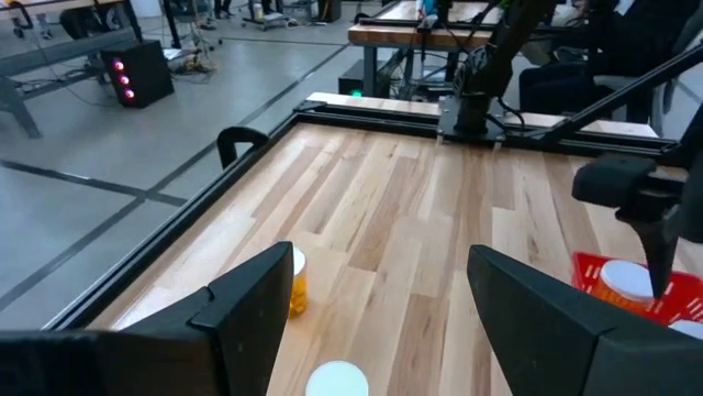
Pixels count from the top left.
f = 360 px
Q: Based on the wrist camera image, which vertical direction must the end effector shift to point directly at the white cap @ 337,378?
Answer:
down
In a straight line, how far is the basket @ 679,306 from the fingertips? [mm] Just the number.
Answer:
399
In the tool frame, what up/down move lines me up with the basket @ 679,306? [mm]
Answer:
160 down
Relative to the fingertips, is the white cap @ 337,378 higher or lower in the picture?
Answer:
lower
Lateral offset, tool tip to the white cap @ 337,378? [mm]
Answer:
22 to the left
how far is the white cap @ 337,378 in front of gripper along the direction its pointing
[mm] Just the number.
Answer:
101
